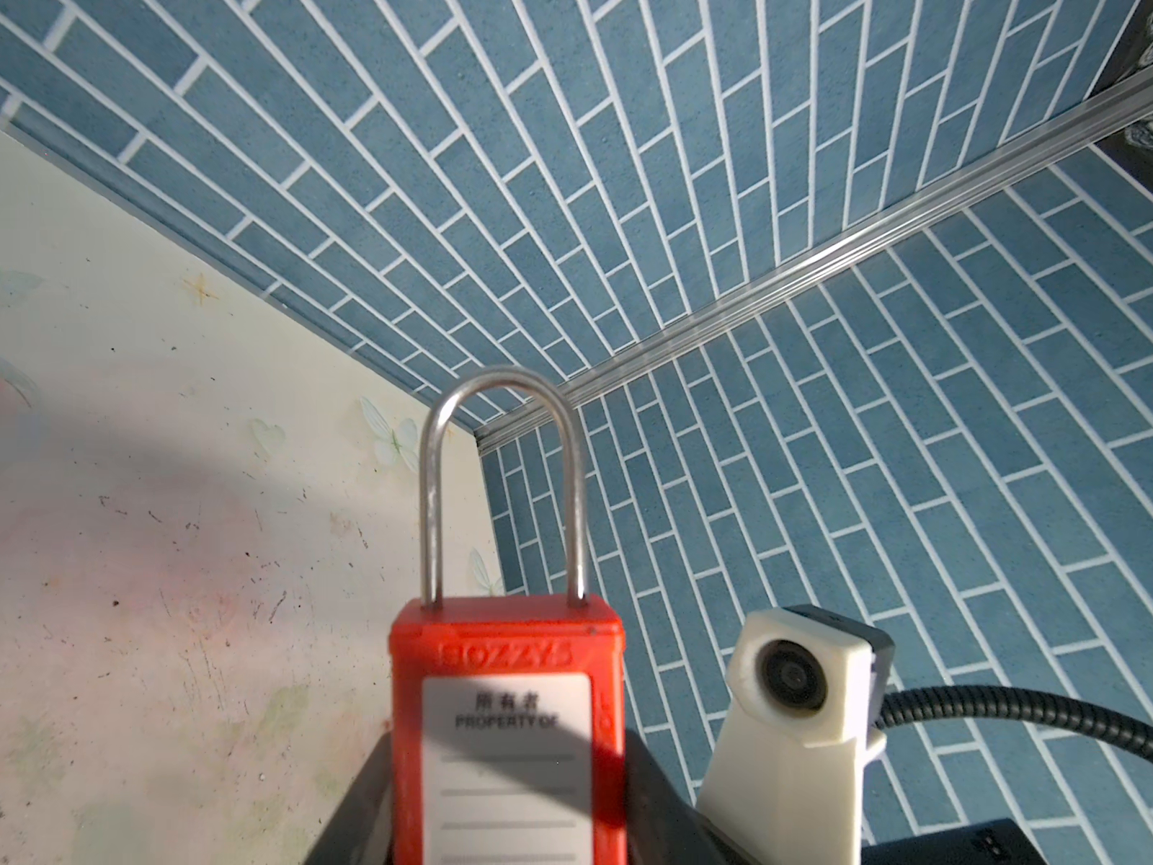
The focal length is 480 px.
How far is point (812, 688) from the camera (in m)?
0.150
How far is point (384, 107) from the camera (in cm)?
40.5
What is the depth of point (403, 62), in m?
0.382
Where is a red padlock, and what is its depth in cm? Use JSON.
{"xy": [506, 734], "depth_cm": 7.7}
